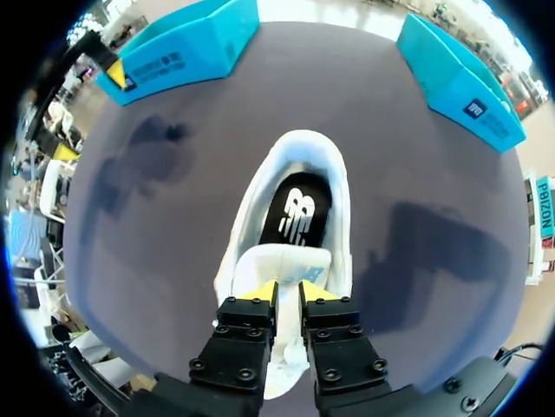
The camera is separated from the spot at pixel (261,75) by 10 in.
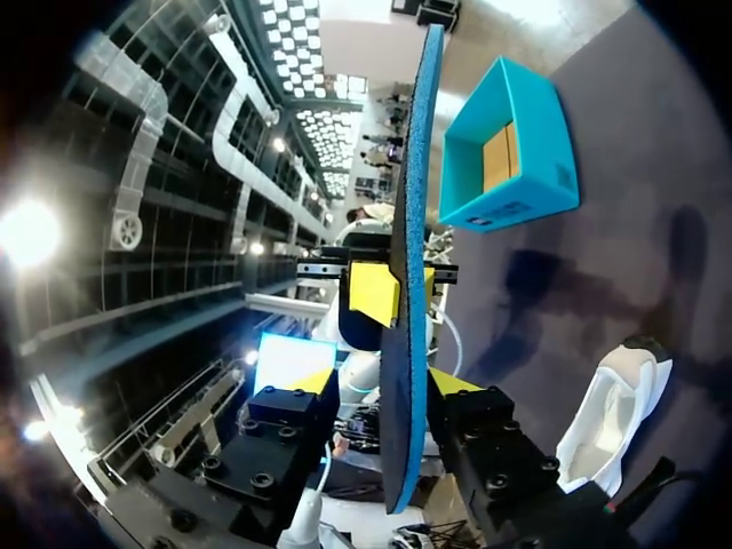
The camera is separated from the spot at pixel (487,329) by 22 in.
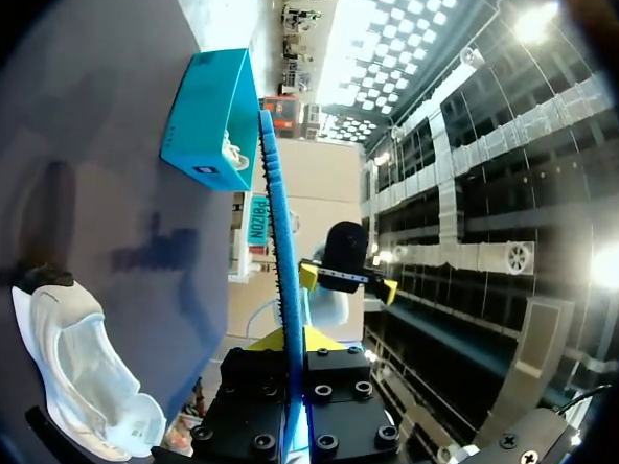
The camera is separated from the spot at pixel (384,68) by 193 in.
